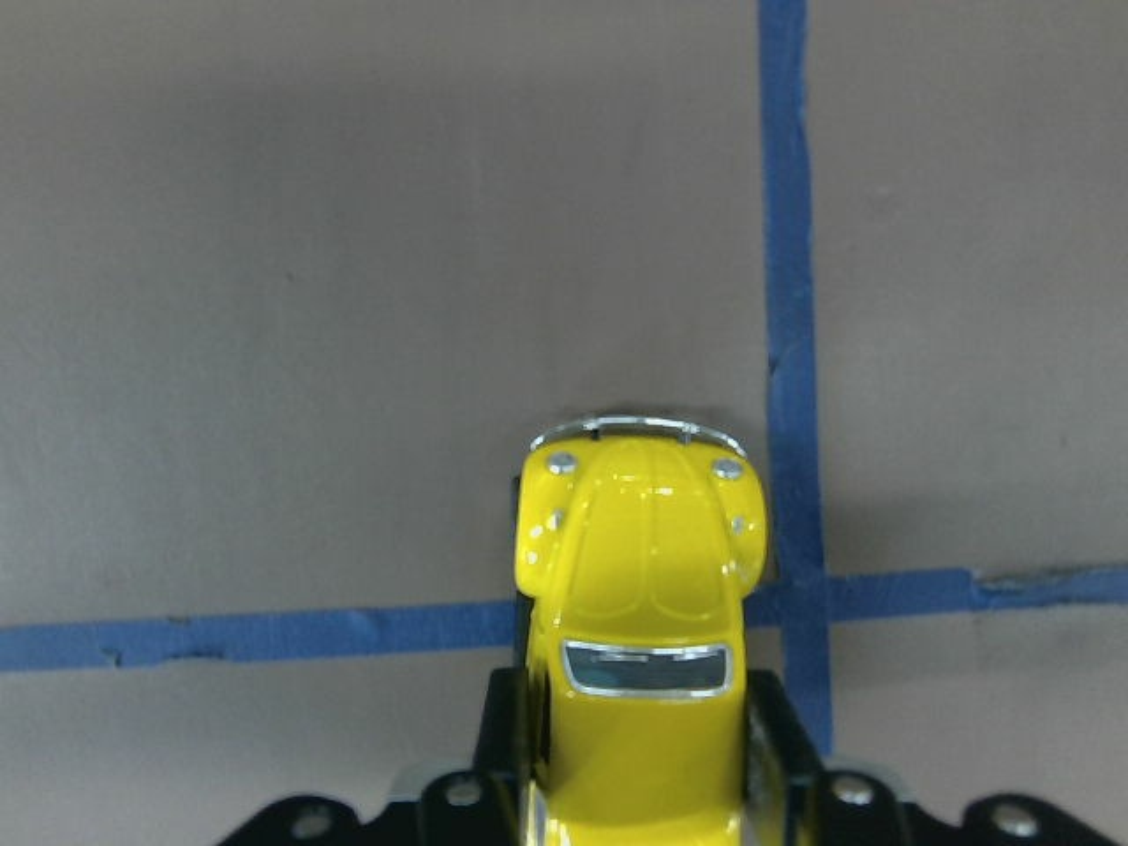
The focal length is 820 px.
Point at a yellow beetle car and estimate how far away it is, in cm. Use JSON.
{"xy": [640, 510], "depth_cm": 14.6}
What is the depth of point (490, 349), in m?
0.17
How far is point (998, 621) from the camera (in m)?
0.18
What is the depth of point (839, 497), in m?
0.17
